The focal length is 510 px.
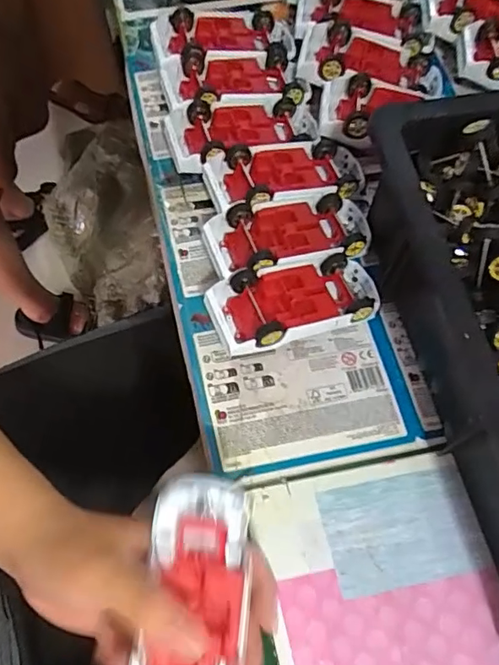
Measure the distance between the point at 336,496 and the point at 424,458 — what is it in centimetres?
6.9

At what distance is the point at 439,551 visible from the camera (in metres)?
0.330

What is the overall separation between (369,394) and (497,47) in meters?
0.369

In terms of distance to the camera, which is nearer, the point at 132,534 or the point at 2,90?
the point at 132,534

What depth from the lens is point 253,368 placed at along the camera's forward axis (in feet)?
1.249

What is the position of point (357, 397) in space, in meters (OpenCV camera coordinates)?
(0.077, 0.053, 0.379)

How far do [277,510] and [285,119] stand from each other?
332 millimetres

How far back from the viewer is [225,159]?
43.3 cm

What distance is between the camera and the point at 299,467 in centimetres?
34.9

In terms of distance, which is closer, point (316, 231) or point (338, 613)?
point (338, 613)

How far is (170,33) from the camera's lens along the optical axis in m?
0.502

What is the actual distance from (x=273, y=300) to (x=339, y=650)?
23.7 centimetres

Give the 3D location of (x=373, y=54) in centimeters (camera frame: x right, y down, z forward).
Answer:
(10.8, -24.4, 51.9)

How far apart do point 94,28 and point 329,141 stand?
1.277 feet

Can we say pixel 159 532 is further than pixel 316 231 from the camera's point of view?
No

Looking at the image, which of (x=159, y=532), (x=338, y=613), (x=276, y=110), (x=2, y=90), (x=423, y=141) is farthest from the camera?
(x=2, y=90)

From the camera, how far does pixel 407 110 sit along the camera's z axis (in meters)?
0.386

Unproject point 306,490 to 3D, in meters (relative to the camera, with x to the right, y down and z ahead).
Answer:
(0.037, 0.112, 0.342)

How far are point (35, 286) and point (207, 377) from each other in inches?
30.25

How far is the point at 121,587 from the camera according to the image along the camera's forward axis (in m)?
0.223

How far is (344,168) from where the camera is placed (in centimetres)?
47.0

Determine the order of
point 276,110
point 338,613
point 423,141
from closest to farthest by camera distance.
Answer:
1. point 338,613
2. point 423,141
3. point 276,110

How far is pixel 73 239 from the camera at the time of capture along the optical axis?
1145 mm
